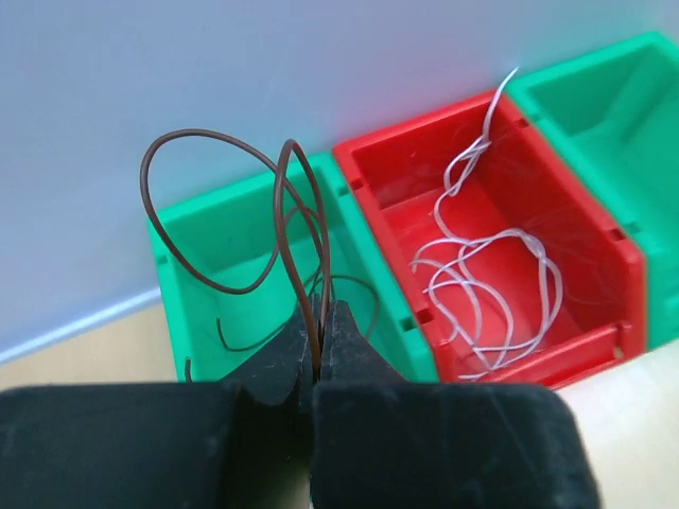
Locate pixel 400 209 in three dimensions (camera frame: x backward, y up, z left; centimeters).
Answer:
(-31.7, 3.9, -4.4)

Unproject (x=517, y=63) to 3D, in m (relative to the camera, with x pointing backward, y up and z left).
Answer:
(-0.260, 0.125, -0.111)

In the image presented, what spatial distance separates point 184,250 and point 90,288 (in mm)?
82

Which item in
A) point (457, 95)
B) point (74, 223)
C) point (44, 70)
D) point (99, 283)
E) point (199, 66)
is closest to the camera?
point (44, 70)

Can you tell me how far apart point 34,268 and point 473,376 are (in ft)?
0.909

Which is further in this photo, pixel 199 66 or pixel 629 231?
pixel 629 231

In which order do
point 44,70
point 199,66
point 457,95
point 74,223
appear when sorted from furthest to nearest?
point 457,95, point 74,223, point 199,66, point 44,70

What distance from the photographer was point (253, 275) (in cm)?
30.6

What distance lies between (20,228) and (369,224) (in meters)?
0.190

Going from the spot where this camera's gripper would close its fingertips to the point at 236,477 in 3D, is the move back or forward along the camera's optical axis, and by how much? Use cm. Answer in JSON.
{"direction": "back", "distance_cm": 10.8}

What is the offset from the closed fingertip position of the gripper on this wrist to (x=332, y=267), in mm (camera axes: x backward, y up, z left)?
(-144, 11, 1)

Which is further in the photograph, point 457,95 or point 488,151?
point 488,151

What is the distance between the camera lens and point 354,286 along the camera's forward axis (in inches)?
10.55

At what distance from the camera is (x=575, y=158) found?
238 mm

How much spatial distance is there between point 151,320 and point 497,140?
276mm

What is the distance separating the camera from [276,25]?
0.184 m

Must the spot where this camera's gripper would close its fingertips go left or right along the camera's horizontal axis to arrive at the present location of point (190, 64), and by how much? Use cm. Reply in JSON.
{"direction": "left", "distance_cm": 6.2}

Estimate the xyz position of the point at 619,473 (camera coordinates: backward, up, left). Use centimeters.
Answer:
(-23.5, -12.2, -15.8)

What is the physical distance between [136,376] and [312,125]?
8.21 inches

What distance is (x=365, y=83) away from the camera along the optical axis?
0.231 m

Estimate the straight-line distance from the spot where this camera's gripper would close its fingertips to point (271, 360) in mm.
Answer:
61

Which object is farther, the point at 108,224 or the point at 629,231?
the point at 108,224

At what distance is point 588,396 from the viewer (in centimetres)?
25.4

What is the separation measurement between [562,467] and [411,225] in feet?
0.937

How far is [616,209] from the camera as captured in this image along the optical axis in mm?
220

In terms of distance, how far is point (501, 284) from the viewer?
0.282 metres

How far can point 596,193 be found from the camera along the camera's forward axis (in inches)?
8.92
